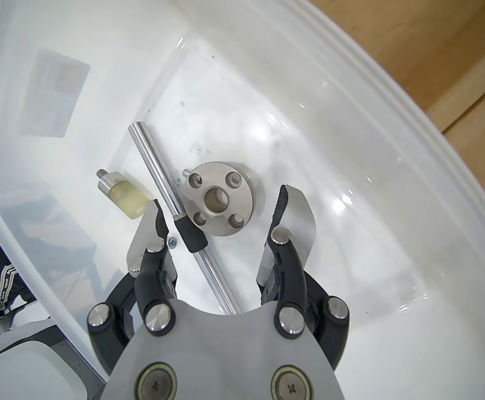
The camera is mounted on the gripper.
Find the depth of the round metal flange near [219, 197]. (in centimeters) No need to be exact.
The round metal flange near [219, 197] sits about 15 cm away.
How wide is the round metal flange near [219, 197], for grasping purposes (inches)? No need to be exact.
It measures about 2 in.
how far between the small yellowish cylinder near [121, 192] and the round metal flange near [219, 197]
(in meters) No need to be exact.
roughly 0.10 m
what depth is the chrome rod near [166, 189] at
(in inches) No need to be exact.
The chrome rod near [166, 189] sits about 6 in away.
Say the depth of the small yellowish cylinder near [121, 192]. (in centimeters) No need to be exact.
Depth: 17 cm.
